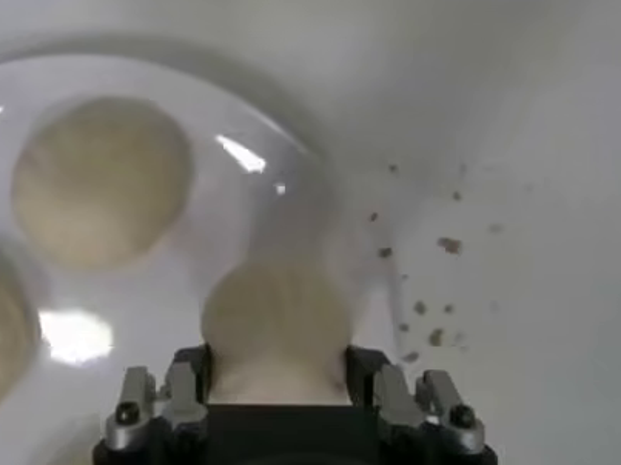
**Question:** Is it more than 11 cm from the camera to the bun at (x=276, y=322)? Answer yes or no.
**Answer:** yes

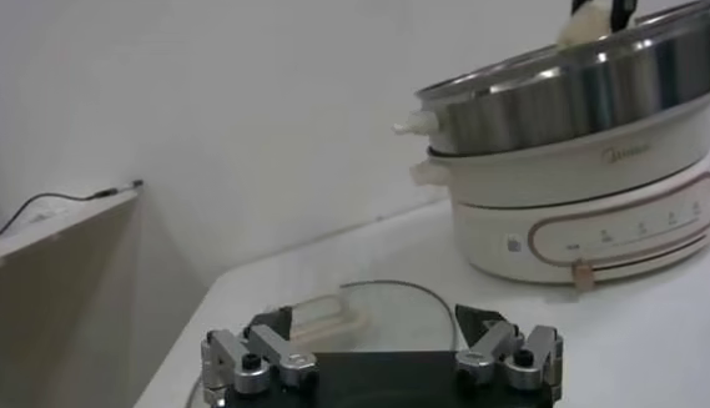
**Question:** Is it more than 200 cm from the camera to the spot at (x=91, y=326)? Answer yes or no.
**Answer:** no

